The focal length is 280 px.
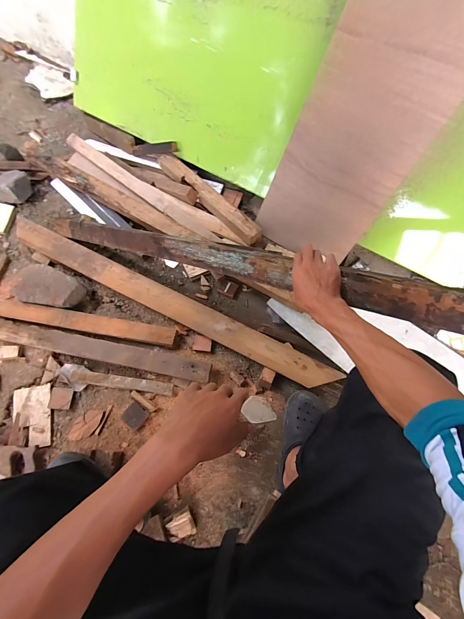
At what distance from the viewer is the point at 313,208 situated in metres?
0.922

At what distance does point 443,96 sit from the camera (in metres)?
0.665

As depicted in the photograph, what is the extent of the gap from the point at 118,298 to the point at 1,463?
561 millimetres

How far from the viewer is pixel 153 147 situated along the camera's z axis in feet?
3.750

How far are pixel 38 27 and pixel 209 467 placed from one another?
207.2 cm

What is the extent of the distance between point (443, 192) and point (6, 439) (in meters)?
1.426

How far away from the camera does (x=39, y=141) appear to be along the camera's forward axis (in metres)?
1.281

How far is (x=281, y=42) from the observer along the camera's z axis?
0.874 metres

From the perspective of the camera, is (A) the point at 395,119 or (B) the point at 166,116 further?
(B) the point at 166,116

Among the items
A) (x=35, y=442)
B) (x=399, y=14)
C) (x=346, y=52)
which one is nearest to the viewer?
(x=399, y=14)

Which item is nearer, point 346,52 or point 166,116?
point 346,52

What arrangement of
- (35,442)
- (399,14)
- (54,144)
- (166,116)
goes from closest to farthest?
(399,14) < (35,442) < (166,116) < (54,144)

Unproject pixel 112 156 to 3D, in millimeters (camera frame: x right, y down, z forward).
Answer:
(-451, -567, 1111)

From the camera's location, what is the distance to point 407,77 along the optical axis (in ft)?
2.197

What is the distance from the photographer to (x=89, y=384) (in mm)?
853

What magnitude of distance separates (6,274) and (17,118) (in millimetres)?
835

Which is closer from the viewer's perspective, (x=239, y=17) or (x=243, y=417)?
(x=243, y=417)

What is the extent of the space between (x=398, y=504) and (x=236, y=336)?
1.874 feet

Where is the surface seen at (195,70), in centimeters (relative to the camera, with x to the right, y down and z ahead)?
(-11.9, -77.4, 98.8)

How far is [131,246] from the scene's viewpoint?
824 millimetres

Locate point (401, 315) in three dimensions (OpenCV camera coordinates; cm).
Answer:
(27.7, 1.2, 46.0)

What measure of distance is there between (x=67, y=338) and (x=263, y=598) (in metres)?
0.792

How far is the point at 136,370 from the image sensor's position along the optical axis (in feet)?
2.869
